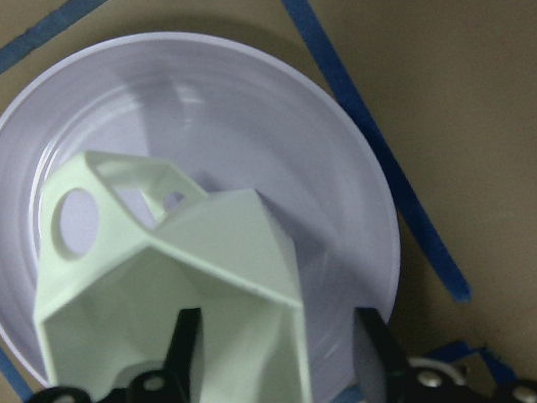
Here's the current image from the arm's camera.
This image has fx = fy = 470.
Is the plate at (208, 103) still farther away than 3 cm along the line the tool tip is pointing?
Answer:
yep
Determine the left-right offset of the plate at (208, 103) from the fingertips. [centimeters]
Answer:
3 cm to the left
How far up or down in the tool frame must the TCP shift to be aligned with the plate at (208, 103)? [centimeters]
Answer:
8 cm up
